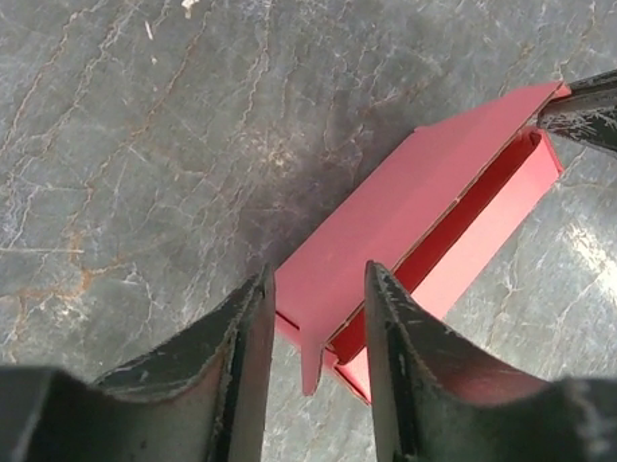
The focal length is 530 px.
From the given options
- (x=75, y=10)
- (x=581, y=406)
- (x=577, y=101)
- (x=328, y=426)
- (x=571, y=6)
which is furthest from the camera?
(x=571, y=6)

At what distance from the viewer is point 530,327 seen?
0.318 meters

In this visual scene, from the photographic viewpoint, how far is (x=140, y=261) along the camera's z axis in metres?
0.244

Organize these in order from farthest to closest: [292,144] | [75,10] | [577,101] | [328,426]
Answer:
[328,426], [292,144], [75,10], [577,101]

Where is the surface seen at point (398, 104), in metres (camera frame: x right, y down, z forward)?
(0.048, -0.067, 0.276)

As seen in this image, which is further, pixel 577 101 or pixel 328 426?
pixel 328 426

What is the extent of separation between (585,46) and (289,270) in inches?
9.08

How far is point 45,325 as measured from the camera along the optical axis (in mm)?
235

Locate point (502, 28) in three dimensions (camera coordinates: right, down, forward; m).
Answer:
(0.110, -0.115, 0.291)

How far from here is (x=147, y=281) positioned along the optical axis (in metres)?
0.246

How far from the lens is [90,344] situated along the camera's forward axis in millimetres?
242

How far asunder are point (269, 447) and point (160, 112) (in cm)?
17.5

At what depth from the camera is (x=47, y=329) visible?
0.772 ft

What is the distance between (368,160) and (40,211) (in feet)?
0.512

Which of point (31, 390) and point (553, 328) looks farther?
point (553, 328)

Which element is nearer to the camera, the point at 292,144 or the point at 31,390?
the point at 31,390

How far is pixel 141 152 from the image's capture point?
0.239 meters

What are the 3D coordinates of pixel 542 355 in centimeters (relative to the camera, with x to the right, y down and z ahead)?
(14.4, 7.7, 32.3)

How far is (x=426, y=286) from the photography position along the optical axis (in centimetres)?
18.8

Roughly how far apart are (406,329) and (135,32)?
0.200m

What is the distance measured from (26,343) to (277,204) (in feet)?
0.415

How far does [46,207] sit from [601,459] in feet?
0.785

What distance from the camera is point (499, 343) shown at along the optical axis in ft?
1.025
